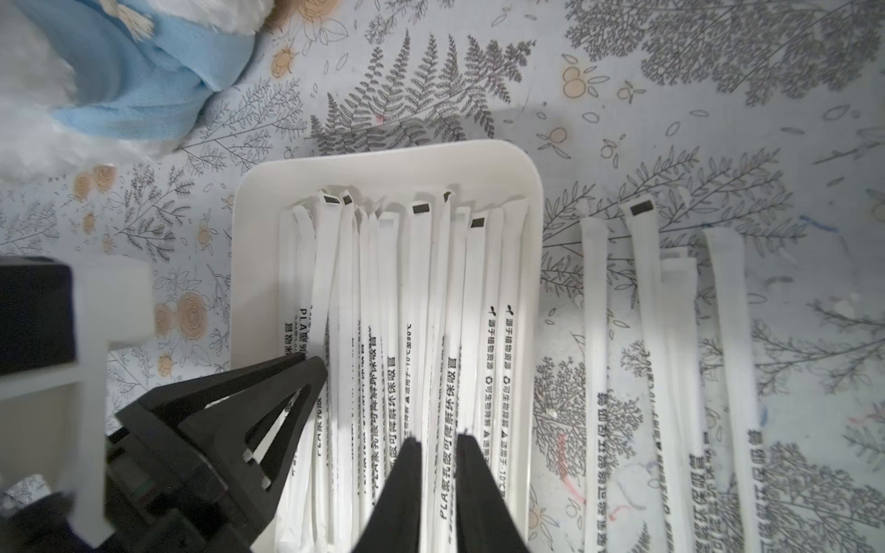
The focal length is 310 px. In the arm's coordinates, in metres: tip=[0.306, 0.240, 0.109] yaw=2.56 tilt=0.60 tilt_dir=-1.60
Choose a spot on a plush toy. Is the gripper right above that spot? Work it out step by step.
Plush toy: at (112, 70)
Spot straight below the gripper: (490, 379)
Offset right in the picture ≈ -0.200 m
Offset up in the picture ≈ 0.162 m
Picture right, in the arm's axes = (cos(yaw), sin(yaw)) = (cos(2.56), sin(2.56)) = (-0.836, 0.549)
Picture up, in the arm's axes = (-sin(yaw), cos(yaw)) = (-0.549, -0.836)
Move = offset right × picture right + offset up × picture up = -0.200 × (-0.836, 0.549) + 0.162 × (-0.549, -0.836) = (0.078, -0.245) m
Goal = tip + move = (0.306, 0.240) + (0.078, -0.245) = (0.384, -0.005) m
Distance to move = √(0.078² + (-0.245)²) = 0.257 m
Lined up (within 0.02 m)? 0.257 ≥ 0.02, so no
